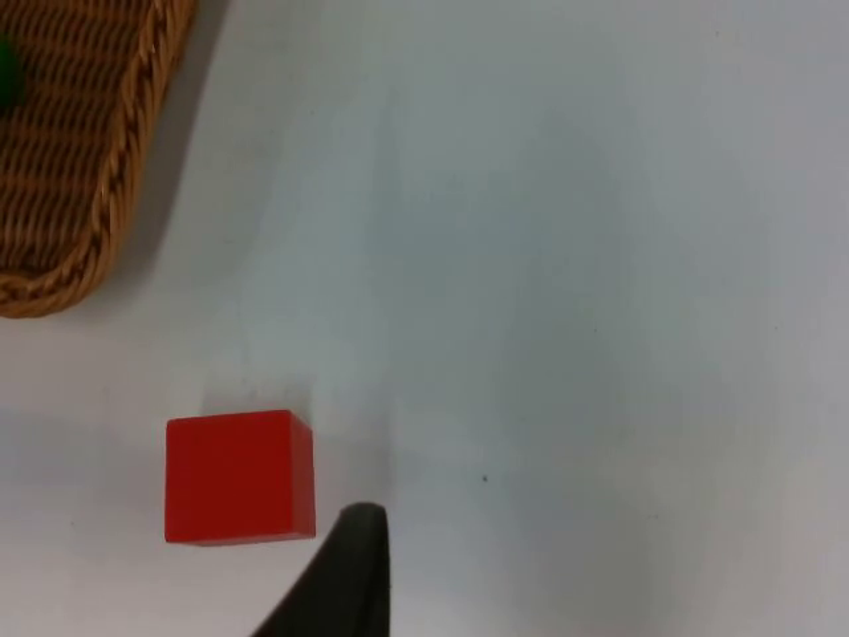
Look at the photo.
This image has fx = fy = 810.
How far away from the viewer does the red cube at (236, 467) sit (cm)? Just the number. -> 31.3
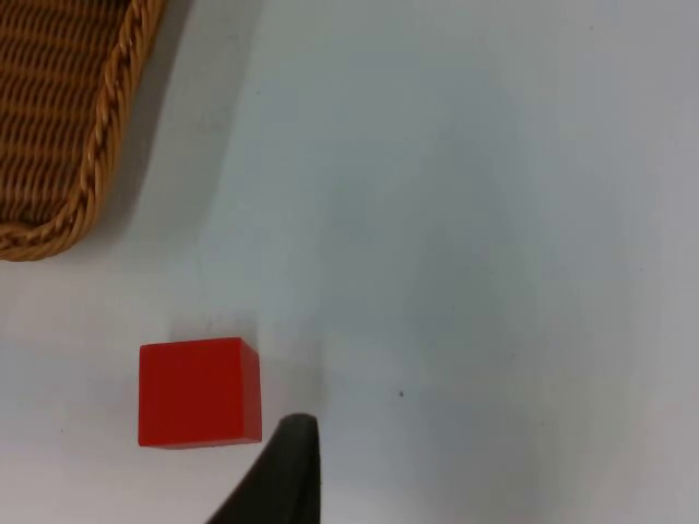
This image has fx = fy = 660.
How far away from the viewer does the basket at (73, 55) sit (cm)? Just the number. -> 41.4
